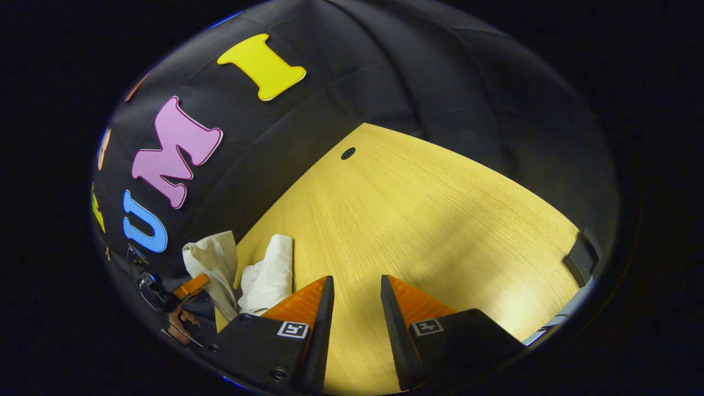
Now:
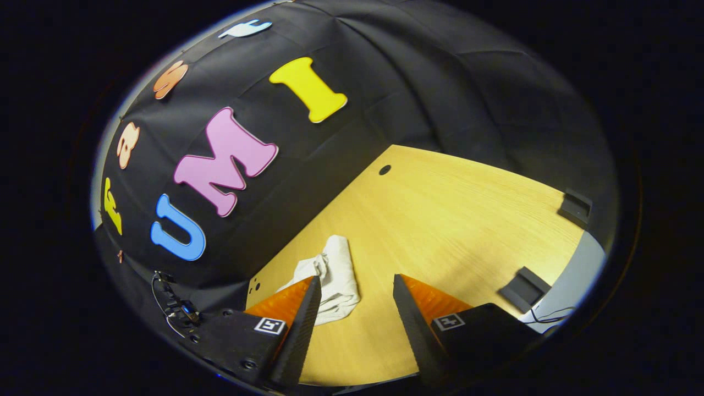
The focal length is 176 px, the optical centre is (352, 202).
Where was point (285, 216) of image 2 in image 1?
[238, 206]
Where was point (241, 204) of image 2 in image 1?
[192, 195]
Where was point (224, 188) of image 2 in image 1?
[174, 180]
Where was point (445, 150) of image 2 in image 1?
[427, 133]
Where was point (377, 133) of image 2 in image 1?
[344, 109]
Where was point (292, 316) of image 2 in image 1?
on the gripper
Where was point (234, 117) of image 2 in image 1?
[179, 106]
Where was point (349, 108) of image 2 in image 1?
[308, 82]
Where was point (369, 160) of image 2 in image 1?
[335, 140]
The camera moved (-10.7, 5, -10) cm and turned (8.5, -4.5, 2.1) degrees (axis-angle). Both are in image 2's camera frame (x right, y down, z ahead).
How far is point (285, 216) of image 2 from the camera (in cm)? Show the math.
Match in image 1: (238, 206)
Lens distortion: too large to triangulate
Depth ≈ 68.4 cm
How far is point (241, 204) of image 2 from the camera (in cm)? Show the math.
Match in image 1: (192, 195)
Lens distortion: too large to triangulate
Depth ≈ 55.9 cm
